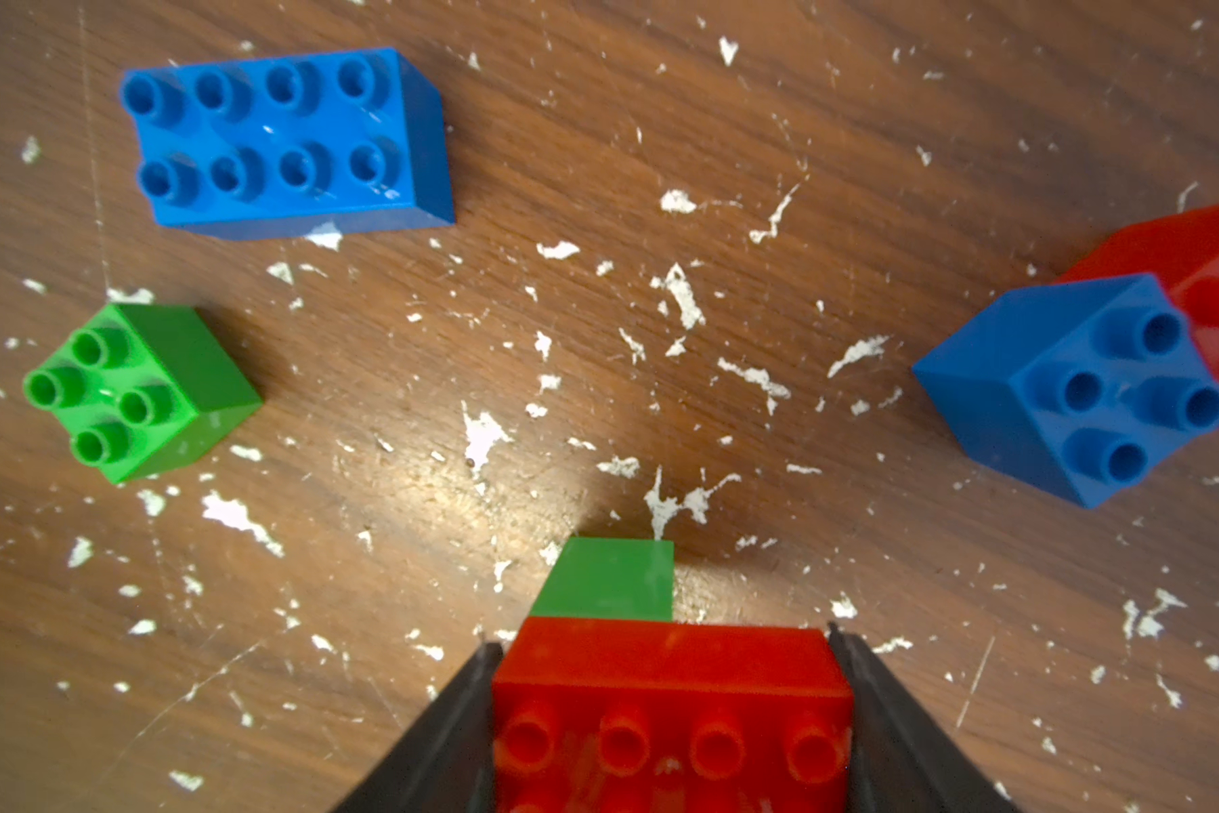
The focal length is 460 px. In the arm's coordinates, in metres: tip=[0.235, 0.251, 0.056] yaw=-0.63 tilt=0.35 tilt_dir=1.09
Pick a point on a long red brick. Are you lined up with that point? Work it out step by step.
Long red brick: pixel (669, 710)
Where the gripper would land: (657, 670)
Gap right in the picture ≈ 0.002 m
Gap up in the picture ≈ 0.007 m, ignoring height (the point only appears below the landing spot because of the viewpoint)
Picture right, in the arm's axes = (cos(yaw), sin(yaw)) = (cos(-0.63), sin(-0.63)) = (0.808, -0.589)
Picture up, in the arm's axes = (-sin(yaw), cos(yaw)) = (0.589, 0.808)
Move = gap right * picture right + gap up * picture up = 0.002 * (0.808, -0.589) + 0.007 * (0.589, 0.808) = (0.006, 0.004) m
Goal = tip + move = (0.235, 0.251) + (0.006, 0.004) = (0.241, 0.255) m
Length of the move = sqrt(0.006^2 + 0.004^2) = 0.007 m
Lined up (within 0.02 m)? 0.007 < 0.02, so yes
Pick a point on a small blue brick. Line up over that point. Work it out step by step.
Small blue brick: pixel (1089, 387)
Where the gripper would land: (657, 670)
Gap right in the picture ≈ 0.081 m
Gap up in the picture ≈ 0.055 m
Picture right, in the arm's axes = (cos(yaw), sin(yaw)) = (cos(-0.63), sin(-0.63)) = (0.808, -0.589)
Picture up, in the arm's axes = (-sin(yaw), cos(yaw)) = (0.589, 0.808)
Move = gap right * picture right + gap up * picture up = 0.081 * (0.808, -0.589) + 0.055 * (0.589, 0.808) = (0.098, -0.003) m
Goal = tip + move = (0.235, 0.251) + (0.098, -0.003) = (0.333, 0.248) m
Length of the move = sqrt(0.098^2 + (-0.003)^2) = 0.098 m
Lined up to begin with (within 0.02 m)? 0.098 >= 0.02, so no
